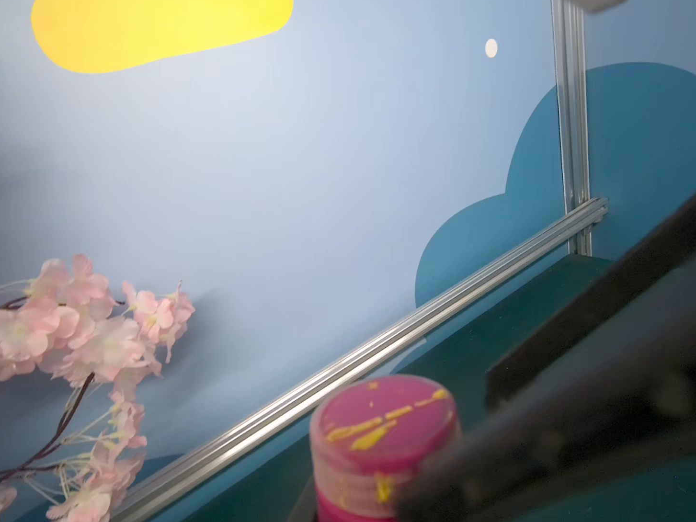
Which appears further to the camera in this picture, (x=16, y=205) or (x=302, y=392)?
(x=302, y=392)

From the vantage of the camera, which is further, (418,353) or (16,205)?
(418,353)

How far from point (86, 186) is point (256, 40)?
0.23 m

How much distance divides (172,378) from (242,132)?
29.8 centimetres

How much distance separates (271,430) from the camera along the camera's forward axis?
1.446ft

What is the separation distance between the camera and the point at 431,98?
46.7 cm

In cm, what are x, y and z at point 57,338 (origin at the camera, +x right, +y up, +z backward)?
(-22.2, -5.7, -27.2)

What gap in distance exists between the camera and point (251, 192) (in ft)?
1.37

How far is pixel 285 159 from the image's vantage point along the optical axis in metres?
0.42

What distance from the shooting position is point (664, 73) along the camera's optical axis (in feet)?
1.41

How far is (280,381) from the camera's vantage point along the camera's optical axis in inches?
19.05

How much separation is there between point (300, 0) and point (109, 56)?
201 millimetres

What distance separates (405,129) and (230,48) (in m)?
0.23

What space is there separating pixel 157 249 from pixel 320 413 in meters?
0.38

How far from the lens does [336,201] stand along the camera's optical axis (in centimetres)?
45.6

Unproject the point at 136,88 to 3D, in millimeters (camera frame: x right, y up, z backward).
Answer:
(-210, 161, -362)

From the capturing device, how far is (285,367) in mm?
482

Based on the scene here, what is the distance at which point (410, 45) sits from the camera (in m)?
0.44

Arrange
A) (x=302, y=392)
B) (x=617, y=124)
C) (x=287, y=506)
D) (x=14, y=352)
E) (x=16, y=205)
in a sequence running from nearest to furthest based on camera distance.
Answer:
(x=14, y=352) < (x=16, y=205) < (x=287, y=506) < (x=302, y=392) < (x=617, y=124)

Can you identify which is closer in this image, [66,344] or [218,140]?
[66,344]

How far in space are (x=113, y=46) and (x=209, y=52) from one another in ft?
0.27

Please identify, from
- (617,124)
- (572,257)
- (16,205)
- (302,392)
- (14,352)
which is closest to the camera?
(14,352)

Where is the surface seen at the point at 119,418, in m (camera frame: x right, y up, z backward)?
(-0.197, -0.129, -0.296)
